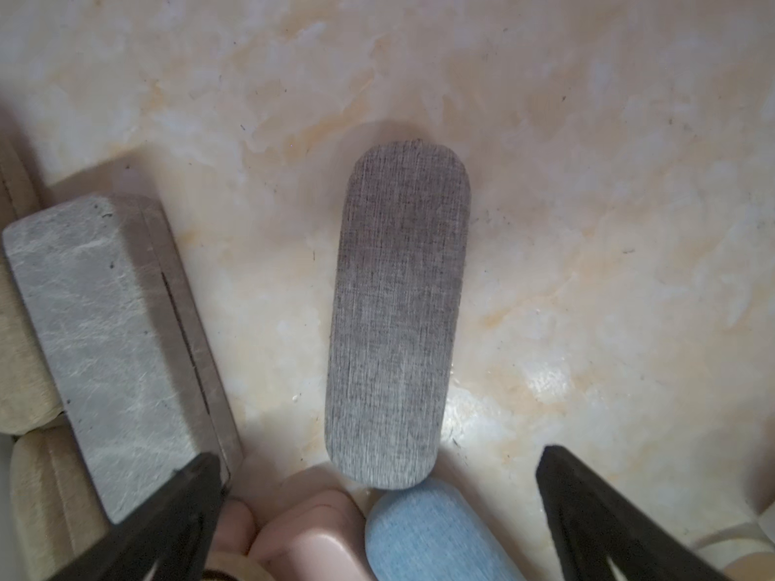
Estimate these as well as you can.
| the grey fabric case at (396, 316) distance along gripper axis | 7 centimeters. |
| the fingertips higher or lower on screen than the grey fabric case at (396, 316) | Lower. |
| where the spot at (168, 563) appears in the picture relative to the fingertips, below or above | Below. |
